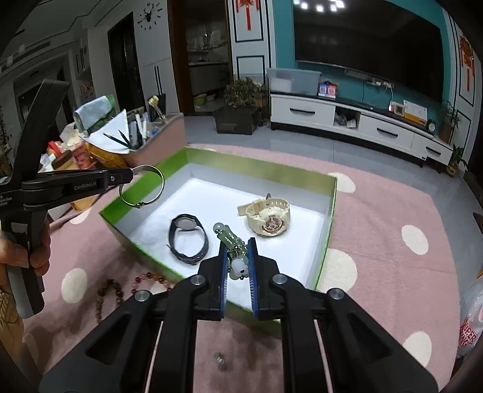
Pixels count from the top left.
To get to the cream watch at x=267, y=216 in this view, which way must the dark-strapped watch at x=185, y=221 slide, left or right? right
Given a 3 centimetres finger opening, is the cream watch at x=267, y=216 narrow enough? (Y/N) N
